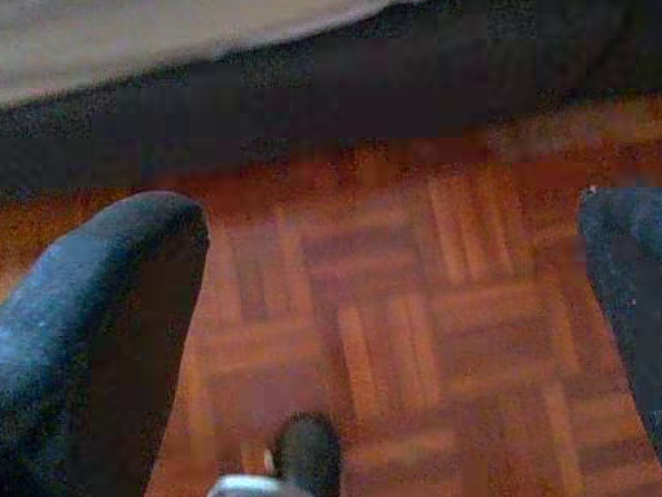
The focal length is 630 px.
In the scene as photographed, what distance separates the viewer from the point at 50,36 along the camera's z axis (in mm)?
404

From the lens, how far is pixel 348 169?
2.282 feet

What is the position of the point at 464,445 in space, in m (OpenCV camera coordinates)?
(0.142, 0.209, 0.650)

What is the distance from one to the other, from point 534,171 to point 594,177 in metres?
0.070

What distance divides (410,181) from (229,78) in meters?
0.270

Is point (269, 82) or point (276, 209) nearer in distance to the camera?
point (269, 82)

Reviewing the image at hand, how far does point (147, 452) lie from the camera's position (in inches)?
3.10

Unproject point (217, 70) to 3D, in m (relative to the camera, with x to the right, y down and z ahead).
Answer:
(-0.083, -0.132, 0.473)

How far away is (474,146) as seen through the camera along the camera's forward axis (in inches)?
27.38

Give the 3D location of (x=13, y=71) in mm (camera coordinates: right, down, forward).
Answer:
(-208, -116, 431)

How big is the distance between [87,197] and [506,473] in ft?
1.766

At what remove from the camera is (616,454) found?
2.108 ft

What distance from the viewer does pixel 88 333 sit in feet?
0.208

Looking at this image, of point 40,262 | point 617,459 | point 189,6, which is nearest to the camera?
point 40,262

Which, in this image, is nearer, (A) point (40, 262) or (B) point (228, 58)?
(A) point (40, 262)

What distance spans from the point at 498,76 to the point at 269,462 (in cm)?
44.6

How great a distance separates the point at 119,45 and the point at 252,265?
1.016 feet

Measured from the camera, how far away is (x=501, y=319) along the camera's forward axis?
2.202 ft

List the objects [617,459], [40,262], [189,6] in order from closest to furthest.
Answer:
[40,262], [189,6], [617,459]

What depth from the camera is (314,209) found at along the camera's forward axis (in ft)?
2.271

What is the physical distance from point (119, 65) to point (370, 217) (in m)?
0.323

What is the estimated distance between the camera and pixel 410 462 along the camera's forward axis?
0.651 m

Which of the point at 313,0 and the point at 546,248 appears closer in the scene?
the point at 313,0
